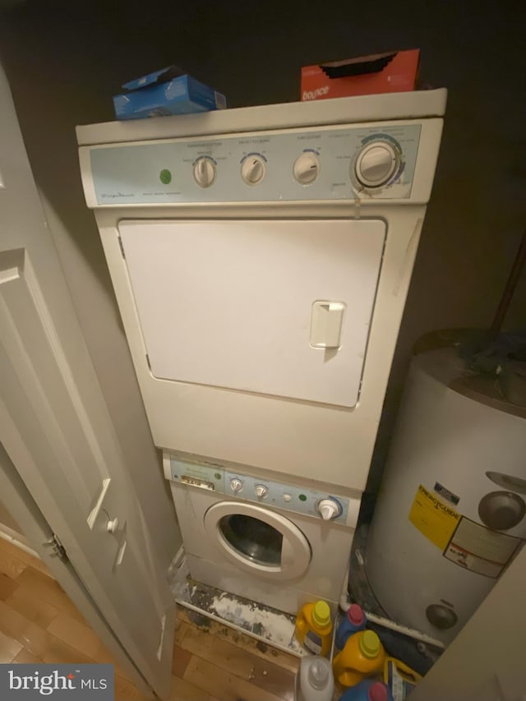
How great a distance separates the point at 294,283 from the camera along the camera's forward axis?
0.62m

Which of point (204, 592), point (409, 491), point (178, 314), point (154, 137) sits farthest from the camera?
point (204, 592)

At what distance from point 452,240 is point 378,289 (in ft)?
2.66

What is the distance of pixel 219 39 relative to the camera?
1.11 meters

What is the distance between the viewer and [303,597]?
1.22m

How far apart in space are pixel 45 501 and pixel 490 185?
5.13 feet

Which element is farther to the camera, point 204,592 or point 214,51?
point 204,592

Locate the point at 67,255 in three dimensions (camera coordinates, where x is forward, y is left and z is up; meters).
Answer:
(0.74, 0.48, 0.23)

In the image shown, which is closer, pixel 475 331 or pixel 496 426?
pixel 496 426

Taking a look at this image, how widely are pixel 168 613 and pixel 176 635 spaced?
0.18 meters

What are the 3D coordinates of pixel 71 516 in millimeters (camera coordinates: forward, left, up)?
(626, 400, -347)

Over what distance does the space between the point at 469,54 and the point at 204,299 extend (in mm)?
1144

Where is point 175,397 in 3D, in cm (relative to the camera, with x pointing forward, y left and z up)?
(87, 25, -14)

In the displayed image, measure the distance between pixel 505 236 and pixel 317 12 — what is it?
1.00 metres

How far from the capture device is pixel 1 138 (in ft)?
1.54

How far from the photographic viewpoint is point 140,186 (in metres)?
0.61

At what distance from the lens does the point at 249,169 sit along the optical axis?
54 cm

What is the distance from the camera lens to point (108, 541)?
2.57 feet

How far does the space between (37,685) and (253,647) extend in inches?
31.1

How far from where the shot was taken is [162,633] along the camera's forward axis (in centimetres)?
116

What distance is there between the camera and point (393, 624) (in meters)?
1.16

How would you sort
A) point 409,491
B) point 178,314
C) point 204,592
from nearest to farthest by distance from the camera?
point 178,314, point 409,491, point 204,592

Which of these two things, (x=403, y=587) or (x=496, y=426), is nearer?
(x=496, y=426)
